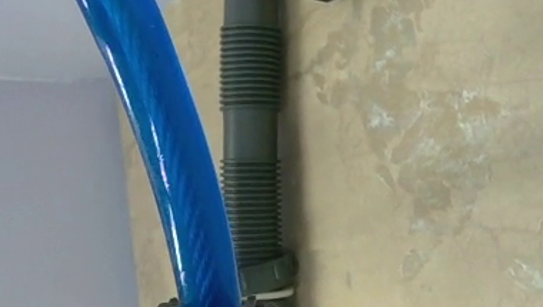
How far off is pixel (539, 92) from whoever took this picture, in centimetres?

28.7 centimetres, roughly.

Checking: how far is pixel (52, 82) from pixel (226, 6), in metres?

That's roughly 0.500 metres.

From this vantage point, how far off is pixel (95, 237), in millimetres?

Roughly 843 millimetres.

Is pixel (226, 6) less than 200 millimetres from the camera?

No

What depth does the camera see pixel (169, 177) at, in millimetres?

It's roughly 111 millimetres from the lens.

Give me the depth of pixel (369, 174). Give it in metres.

It's roughly 0.391 metres from the lens.

